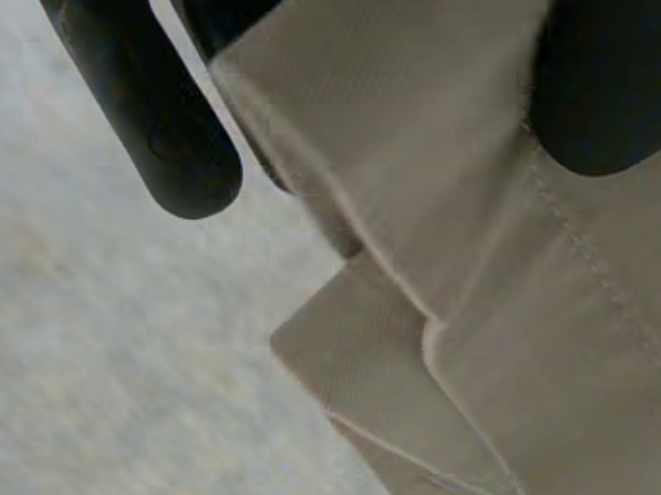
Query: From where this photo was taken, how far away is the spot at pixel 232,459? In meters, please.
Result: 0.605 m
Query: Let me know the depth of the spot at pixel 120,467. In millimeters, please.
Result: 592 mm
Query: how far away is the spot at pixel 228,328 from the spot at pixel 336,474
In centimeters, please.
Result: 14.6 cm
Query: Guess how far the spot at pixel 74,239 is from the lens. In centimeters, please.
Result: 59.0 cm
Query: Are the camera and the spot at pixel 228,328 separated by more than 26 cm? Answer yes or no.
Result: Yes
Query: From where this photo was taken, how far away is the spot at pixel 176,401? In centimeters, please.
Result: 59.9 cm
